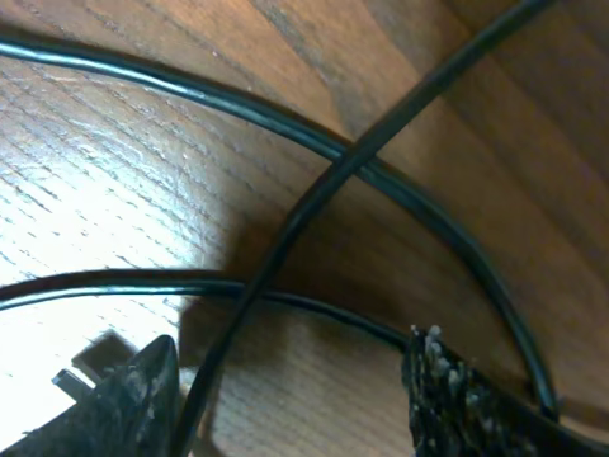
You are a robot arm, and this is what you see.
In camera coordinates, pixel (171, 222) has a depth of 4in.
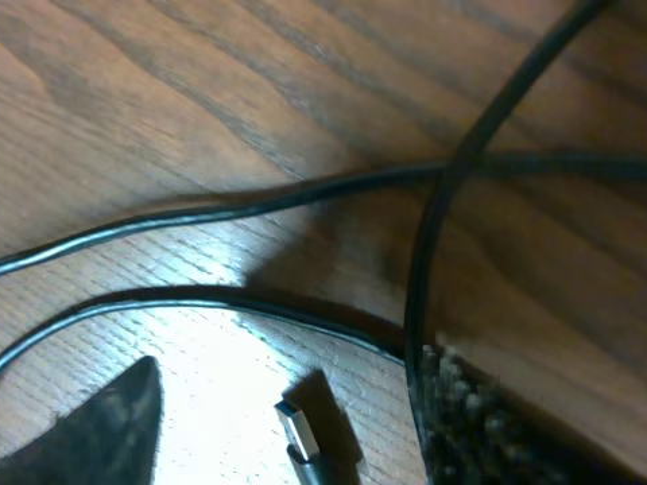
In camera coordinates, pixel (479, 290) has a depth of 4in.
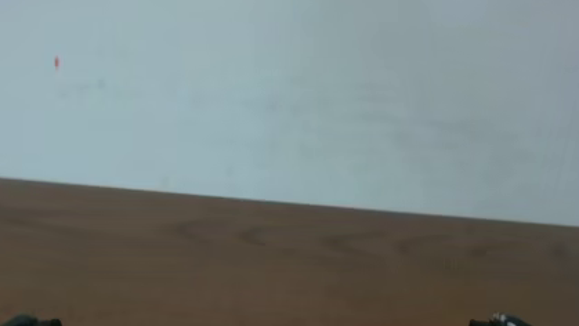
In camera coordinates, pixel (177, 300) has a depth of 17in.
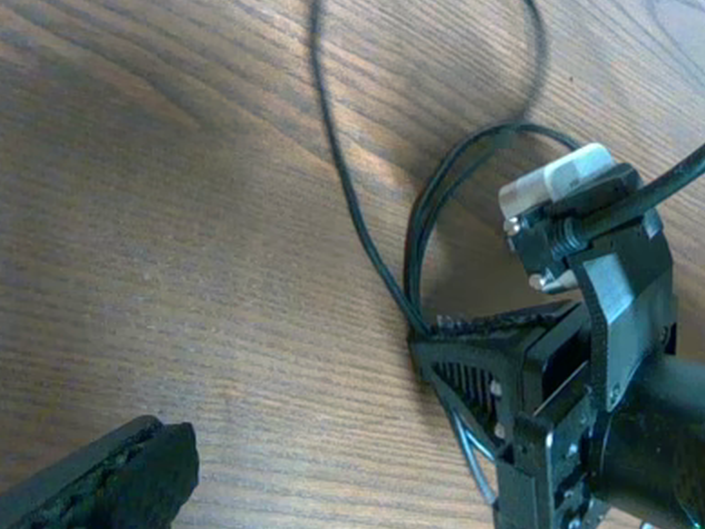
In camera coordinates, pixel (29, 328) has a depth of 9in.
